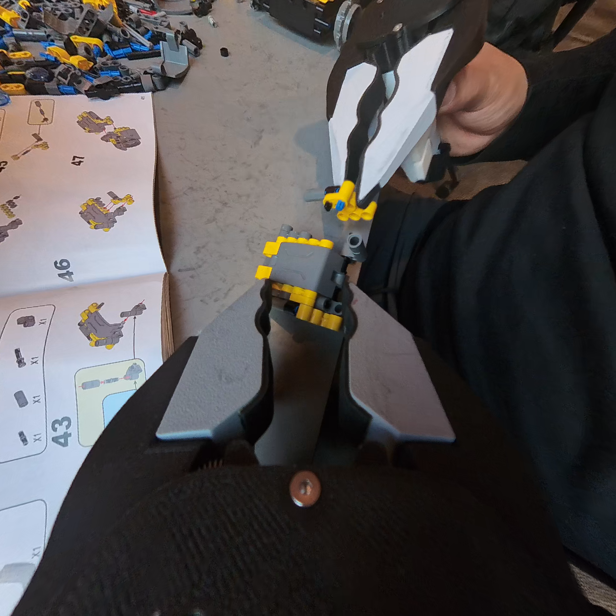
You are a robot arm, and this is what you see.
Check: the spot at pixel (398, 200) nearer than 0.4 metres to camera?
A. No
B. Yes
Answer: B.
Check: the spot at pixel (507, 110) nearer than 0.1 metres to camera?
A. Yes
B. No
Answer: B.
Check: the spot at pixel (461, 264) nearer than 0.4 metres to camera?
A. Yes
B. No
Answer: A.
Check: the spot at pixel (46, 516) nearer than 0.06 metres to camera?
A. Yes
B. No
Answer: B.
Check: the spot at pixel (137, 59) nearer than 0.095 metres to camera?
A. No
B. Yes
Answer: A.
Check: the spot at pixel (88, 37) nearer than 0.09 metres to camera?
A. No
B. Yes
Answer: A.
